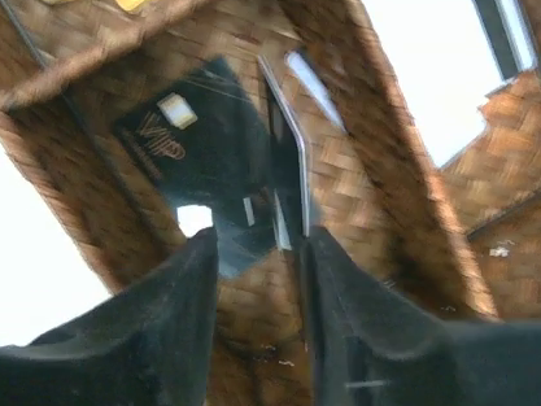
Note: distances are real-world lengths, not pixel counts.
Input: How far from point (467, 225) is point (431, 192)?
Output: 0.103 m
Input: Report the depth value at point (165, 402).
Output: 0.080 m
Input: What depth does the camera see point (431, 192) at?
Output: 0.156 m
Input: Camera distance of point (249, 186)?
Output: 0.220 m
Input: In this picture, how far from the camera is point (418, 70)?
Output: 0.217 m
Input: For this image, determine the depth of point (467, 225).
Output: 0.247 m
